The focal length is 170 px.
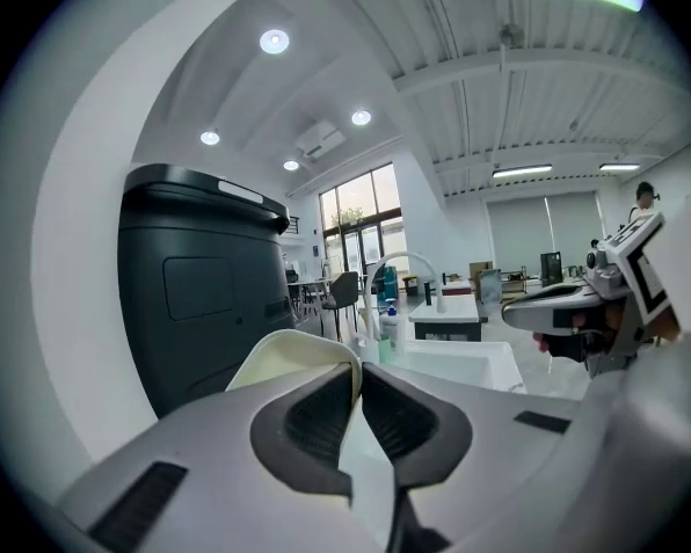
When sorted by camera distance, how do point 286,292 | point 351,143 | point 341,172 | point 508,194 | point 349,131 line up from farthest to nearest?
point 341,172 → point 351,143 → point 349,131 → point 508,194 → point 286,292

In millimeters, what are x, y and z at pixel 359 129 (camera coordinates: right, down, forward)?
(391, -4356, 4253)

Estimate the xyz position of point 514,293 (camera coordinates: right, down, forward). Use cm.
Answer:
(407.8, 42.9, 321.0)

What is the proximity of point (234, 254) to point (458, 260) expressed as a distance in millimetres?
4942

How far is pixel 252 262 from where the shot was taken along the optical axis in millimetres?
453

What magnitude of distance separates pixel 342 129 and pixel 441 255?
15.168 ft

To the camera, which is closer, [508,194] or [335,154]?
[508,194]

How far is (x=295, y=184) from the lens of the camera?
6621 millimetres

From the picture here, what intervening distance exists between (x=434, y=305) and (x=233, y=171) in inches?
259.54

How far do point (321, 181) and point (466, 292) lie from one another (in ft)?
20.149

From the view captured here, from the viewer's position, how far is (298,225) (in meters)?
6.934

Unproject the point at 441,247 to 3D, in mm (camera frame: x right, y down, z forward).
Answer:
(2557, -780, 4284)

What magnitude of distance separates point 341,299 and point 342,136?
5239 mm

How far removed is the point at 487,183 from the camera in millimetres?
3274

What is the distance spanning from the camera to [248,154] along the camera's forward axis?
15.560 ft

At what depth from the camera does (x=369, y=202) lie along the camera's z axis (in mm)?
5470

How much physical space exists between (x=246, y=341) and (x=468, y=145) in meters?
3.529

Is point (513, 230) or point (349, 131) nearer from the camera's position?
point (513, 230)

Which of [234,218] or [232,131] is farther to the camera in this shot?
[232,131]

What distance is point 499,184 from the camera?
127.89 inches

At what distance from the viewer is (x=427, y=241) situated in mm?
4446

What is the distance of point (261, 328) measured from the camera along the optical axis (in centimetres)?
44.8

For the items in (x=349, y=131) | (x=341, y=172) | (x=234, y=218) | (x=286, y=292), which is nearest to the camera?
(x=234, y=218)
